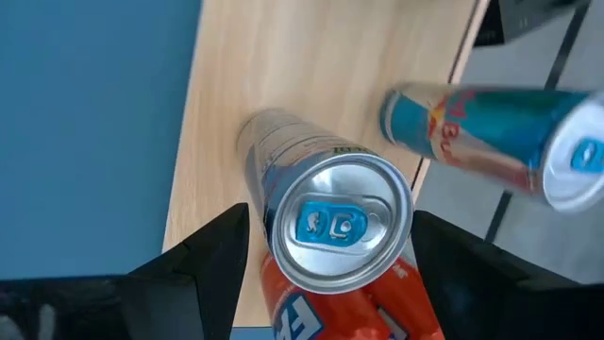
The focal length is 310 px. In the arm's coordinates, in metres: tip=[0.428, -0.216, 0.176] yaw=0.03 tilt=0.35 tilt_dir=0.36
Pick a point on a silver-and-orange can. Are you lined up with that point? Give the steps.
Silver-and-orange can: pixel (339, 222)
Spot straight below the gripper: (335, 222)
Gap right in the image ≈ -0.002 m
Gap up in the image ≈ 0.003 m
Image right, in the arm's axes = (cos(yaw), sin(yaw)) = (cos(0.03), sin(0.03)) = (1.000, 0.030)
Image up, in the arm's axes = (-sin(yaw), cos(yaw)) = (-0.030, 1.000)
Move = gap right * image right + gap up * image up = -0.002 * (1.000, 0.030) + 0.003 * (-0.030, 1.000) = (-0.002, 0.003) m
Goal = tip + move = (0.428, -0.216) + (-0.002, 0.003) = (0.426, -0.213) m
Distance to move = sqrt((-0.002)^2 + 0.003^2) = 0.004 m
Lined up (within 0.02 m)? 0.004 < 0.02, so yes
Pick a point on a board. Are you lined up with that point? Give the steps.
Board: pixel (283, 65)
Spot straight below the gripper: (335, 222)
Gap right in the image ≈ 0.014 m, ignoring height (the point only appears left of the landing spot because of the viewpoint)
Gap up in the image ≈ 0.063 m
Image right, in the arm's axes = (cos(yaw), sin(yaw)) = (cos(0.03), sin(0.03)) = (1.000, 0.030)
Image up, in the arm's axes = (-sin(yaw), cos(yaw)) = (-0.030, 1.000)
Move = gap right * image right + gap up * image up = 0.014 * (1.000, 0.030) + 0.063 * (-0.030, 1.000) = (0.012, 0.063) m
Goal = tip + move = (0.428, -0.216) + (0.012, 0.063) = (0.440, -0.153) m
Distance to move = sqrt(0.012^2 + 0.063^2) = 0.064 m
Lined up (within 0.02 m)? 0.064 >= 0.02, so no
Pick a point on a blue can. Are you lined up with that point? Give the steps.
Blue can: pixel (481, 127)
Spot straight below the gripper: (335, 222)
Gap right in the image ≈ 0.089 m
Gap up in the image ≈ 0.028 m
Image right, in the arm's axes = (cos(yaw), sin(yaw)) = (cos(0.03), sin(0.03)) = (1.000, 0.030)
Image up, in the arm's axes = (-sin(yaw), cos(yaw)) = (-0.030, 1.000)
Move = gap right * image right + gap up * image up = 0.089 * (1.000, 0.030) + 0.028 * (-0.030, 1.000) = (0.088, 0.031) m
Goal = tip + move = (0.428, -0.216) + (0.088, 0.031) = (0.516, -0.185) m
Distance to move = sqrt(0.088^2 + 0.031^2) = 0.093 m
Lined up (within 0.02 m)? 0.093 >= 0.02, so no
